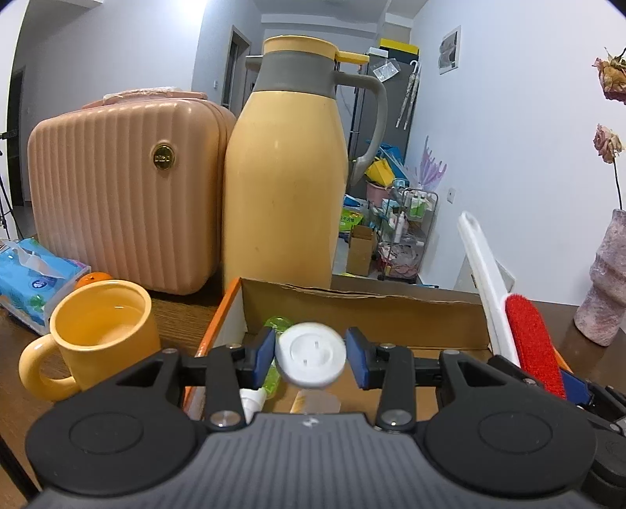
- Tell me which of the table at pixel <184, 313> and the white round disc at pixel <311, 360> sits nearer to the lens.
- The white round disc is nearer the lens.
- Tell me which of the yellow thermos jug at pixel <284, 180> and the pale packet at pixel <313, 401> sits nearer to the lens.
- The pale packet is nearer the lens.
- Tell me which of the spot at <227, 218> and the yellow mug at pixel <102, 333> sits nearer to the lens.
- The yellow mug at pixel <102, 333> is nearer the lens.
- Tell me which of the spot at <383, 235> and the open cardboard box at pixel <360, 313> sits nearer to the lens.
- The open cardboard box at pixel <360, 313> is nearer the lens.
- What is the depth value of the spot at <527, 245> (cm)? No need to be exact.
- It's about 87 centimetres away.
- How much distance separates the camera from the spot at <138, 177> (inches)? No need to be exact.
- About 10 inches.
